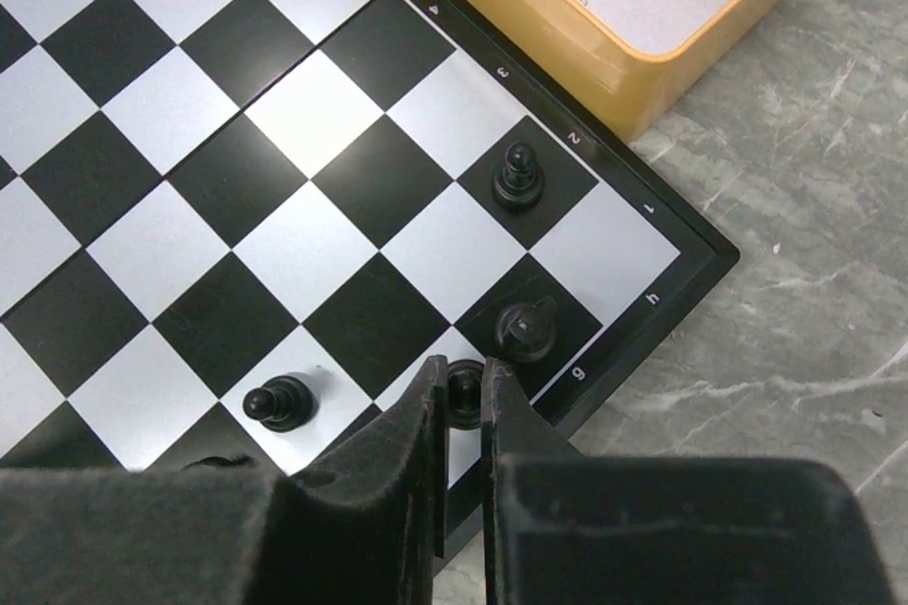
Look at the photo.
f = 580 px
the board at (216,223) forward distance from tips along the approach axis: 49 millimetres
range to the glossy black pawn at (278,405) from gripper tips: 56 millimetres
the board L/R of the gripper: left
